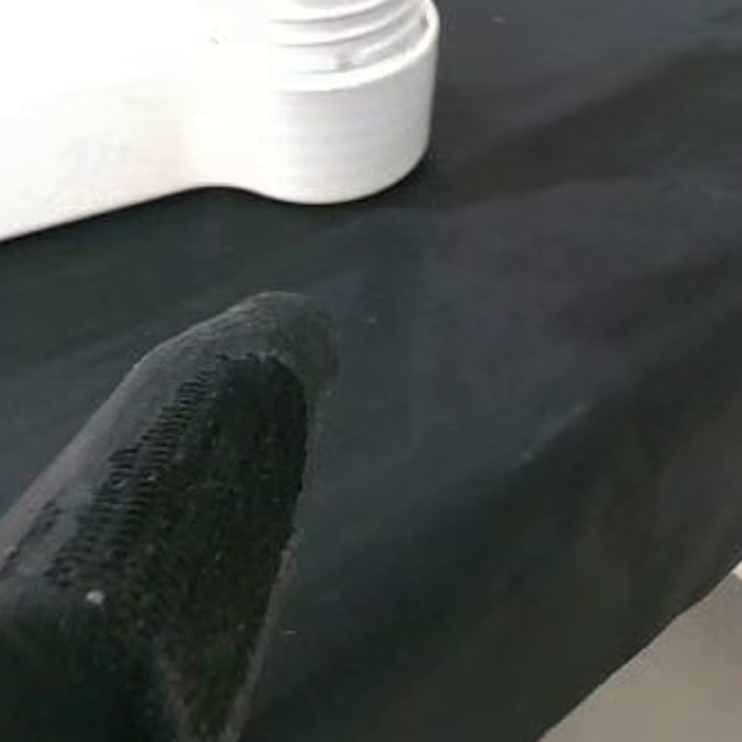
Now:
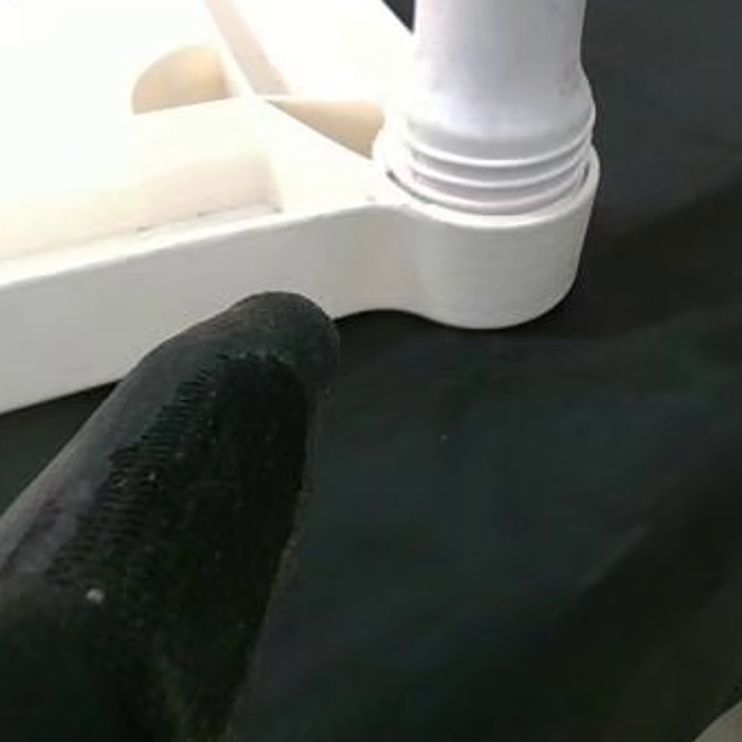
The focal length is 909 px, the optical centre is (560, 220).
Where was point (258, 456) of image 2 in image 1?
on the gripper
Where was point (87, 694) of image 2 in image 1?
on the gripper
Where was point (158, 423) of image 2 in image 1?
on the gripper
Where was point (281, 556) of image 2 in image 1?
on the gripper
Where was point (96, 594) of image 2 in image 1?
on the gripper
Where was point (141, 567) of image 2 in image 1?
on the gripper
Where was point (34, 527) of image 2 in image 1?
on the gripper
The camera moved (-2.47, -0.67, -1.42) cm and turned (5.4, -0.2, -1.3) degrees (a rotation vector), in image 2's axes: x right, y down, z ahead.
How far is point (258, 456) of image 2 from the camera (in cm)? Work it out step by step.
In image 1: it moves with the camera, so can't triangulate
Estimated depth ≈ 7.8 cm
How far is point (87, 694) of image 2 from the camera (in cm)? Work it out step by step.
In image 1: it moves with the camera, so can't triangulate
Estimated depth ≈ 5.6 cm
